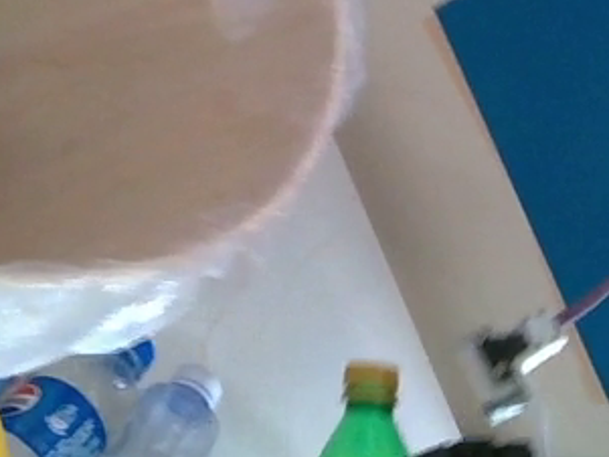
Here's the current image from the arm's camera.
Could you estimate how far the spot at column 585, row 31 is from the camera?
0.699 metres

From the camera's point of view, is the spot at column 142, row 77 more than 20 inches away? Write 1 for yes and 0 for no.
0

